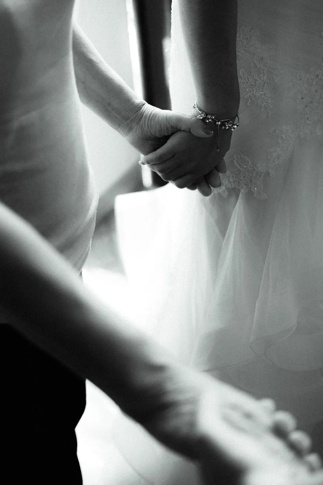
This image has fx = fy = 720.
Comparing point column 63, row 301 and the crystal bracelet, the smaller distance from the camera belongs to point column 63, row 301.
The distance from the camera to point column 176, row 324 is 1026 millimeters.
The straight-line distance between point column 235, row 227 and the crystal bracelet at column 218, row 122 is 148 millimeters.
